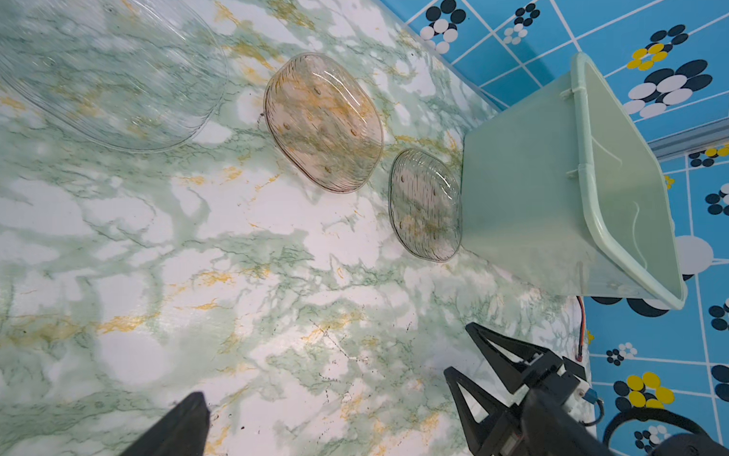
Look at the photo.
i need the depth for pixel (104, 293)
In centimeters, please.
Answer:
23.2 centimeters
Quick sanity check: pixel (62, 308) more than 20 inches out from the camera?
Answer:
nope
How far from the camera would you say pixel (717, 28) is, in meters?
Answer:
0.526 meters
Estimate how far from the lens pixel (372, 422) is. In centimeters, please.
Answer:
35.2 centimeters
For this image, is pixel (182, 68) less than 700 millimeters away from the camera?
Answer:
yep
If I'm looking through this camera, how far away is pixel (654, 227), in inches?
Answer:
23.1 inches
